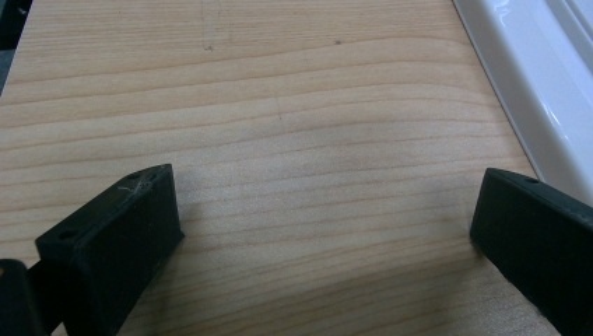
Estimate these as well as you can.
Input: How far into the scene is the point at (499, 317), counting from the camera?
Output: 86 millimetres
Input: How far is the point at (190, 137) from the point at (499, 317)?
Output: 113 millimetres
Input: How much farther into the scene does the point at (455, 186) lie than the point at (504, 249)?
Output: 28 millimetres
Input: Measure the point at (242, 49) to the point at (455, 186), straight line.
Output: 99 millimetres
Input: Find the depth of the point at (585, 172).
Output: 96 millimetres
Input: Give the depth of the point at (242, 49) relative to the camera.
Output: 128 millimetres
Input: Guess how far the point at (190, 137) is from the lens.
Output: 111 millimetres
